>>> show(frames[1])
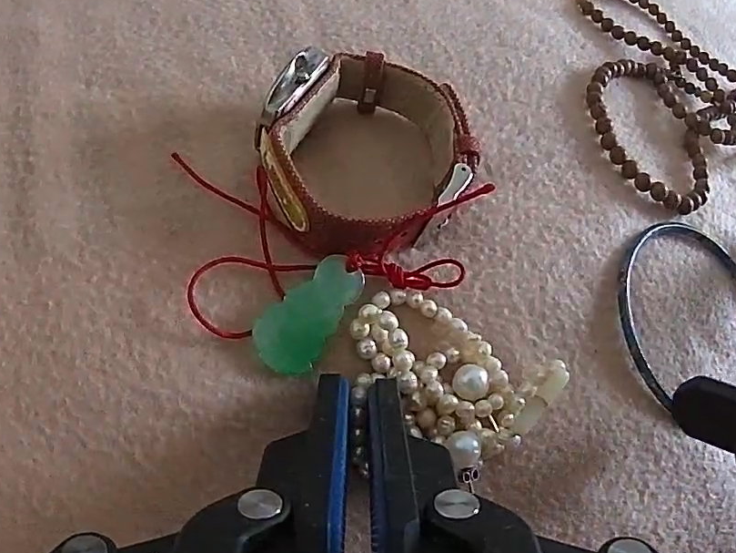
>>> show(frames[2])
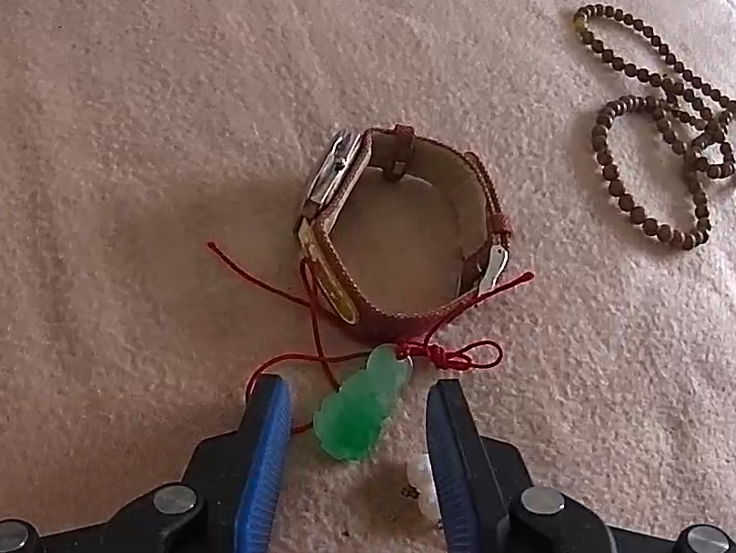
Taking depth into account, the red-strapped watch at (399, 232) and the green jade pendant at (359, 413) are 55 mm apart.
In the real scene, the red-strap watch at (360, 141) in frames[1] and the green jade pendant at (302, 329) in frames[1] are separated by 62 mm, point to point.
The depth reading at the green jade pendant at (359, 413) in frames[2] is 128 mm.
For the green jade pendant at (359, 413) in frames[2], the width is 15 mm.
